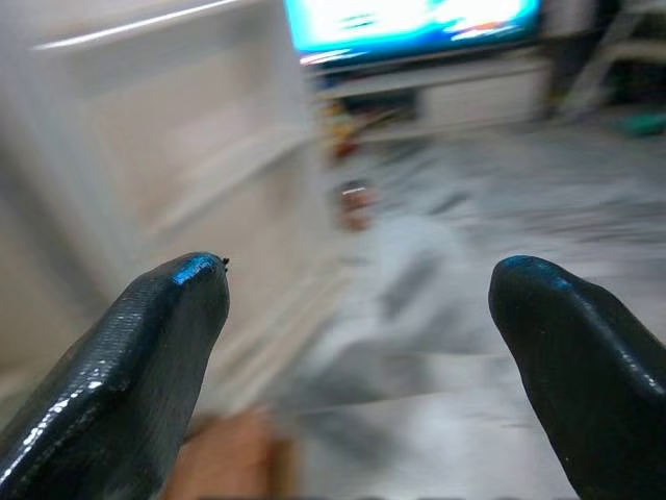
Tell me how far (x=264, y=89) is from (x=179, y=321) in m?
0.88

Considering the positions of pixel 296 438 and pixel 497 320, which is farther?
pixel 296 438

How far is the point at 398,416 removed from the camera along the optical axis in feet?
3.09

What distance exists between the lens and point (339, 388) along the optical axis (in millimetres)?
1015

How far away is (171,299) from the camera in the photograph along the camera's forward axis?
0.07 m

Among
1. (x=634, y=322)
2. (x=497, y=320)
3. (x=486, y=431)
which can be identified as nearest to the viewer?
(x=634, y=322)

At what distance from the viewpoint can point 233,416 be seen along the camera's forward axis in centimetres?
81.3

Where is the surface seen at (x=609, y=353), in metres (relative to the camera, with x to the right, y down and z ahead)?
(0.042, 0.016, 0.065)

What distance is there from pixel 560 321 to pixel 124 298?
78 millimetres

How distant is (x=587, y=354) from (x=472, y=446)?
3.036ft

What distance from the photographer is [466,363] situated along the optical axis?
1.02 meters

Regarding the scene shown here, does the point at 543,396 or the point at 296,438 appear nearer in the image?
the point at 543,396

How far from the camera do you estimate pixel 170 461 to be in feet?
0.24

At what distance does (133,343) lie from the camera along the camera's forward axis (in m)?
0.06

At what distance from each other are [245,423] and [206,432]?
0.07 meters

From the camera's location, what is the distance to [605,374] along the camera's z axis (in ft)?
0.22

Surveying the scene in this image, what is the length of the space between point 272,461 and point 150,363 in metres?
0.91

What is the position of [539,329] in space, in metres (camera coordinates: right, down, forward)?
(0.040, 0.016, 0.083)

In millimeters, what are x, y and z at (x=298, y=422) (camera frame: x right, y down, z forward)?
(-85, 391, 962)

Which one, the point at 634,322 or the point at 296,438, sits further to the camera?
the point at 296,438

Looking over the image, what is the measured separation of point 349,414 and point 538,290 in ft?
3.12

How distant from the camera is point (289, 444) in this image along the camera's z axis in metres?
0.91

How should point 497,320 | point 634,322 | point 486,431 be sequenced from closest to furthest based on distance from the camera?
point 634,322 → point 497,320 → point 486,431
